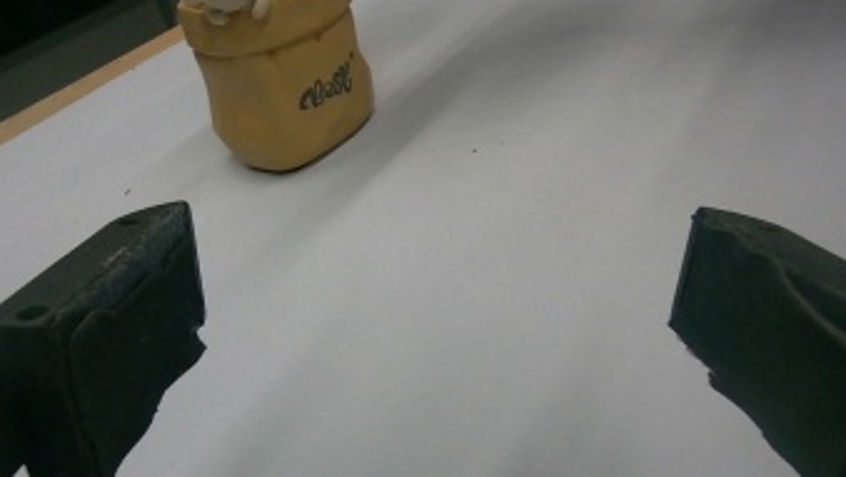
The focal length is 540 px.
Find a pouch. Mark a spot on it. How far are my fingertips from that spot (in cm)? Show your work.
Where the fingertips would meet: pixel (447, 261), depth ≈ 11.2 cm
Pouch: pixel (283, 66), depth ≈ 23.4 cm
Forward = object depth - fingertip depth = 23.4 - 11.2 = 12.2 cm
Right of the fingertips ≈ -6.0 cm
Down from the fingertips ≈ -8.3 cm
Distance = √(forward² + right² + down²) = √(12.2² + (-6.0)² + (-8.3)²) = 15.9 cm
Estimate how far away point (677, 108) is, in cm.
25.0
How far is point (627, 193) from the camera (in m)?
0.214
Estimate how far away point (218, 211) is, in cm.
25.5
